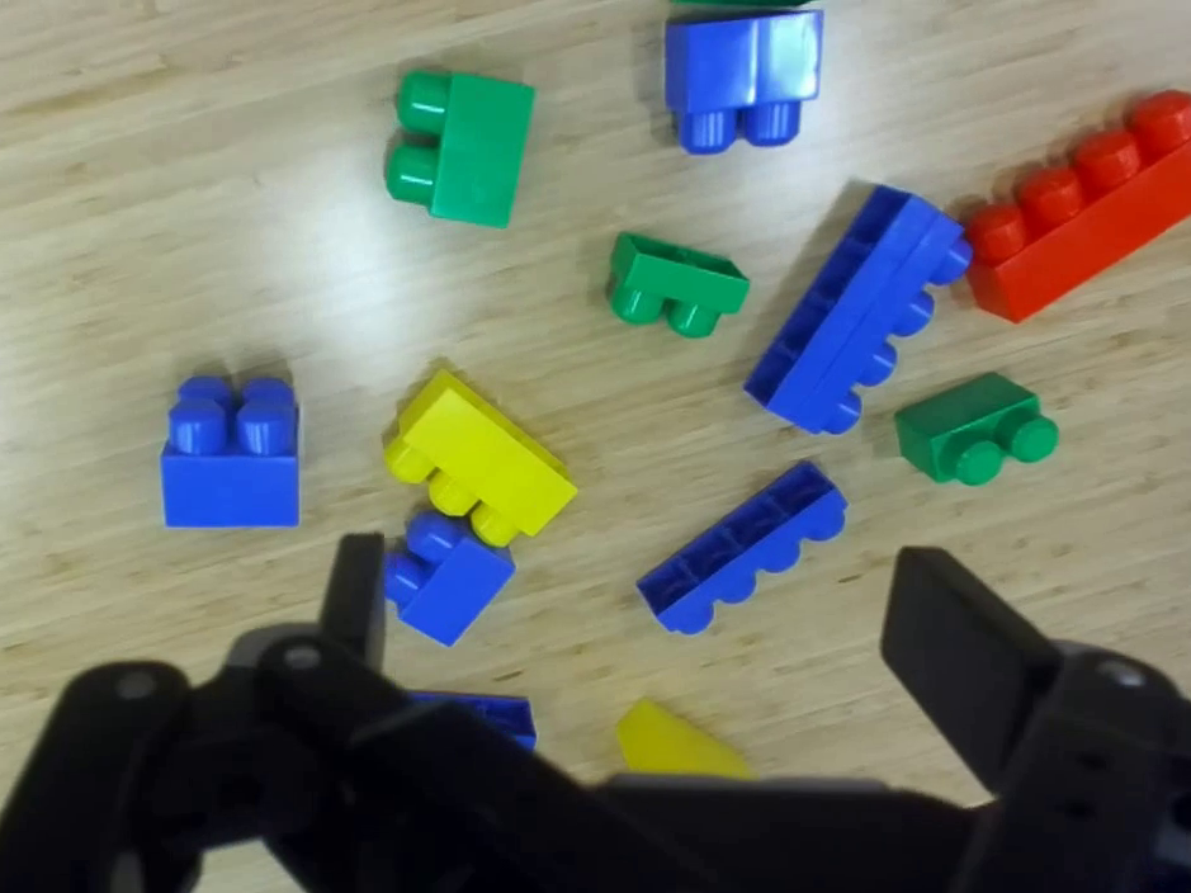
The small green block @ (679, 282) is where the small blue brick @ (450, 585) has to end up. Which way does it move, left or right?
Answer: right
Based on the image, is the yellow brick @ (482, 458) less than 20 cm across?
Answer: yes
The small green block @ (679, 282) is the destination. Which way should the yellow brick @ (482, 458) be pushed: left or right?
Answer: right
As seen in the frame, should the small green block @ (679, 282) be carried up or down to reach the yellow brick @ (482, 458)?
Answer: down
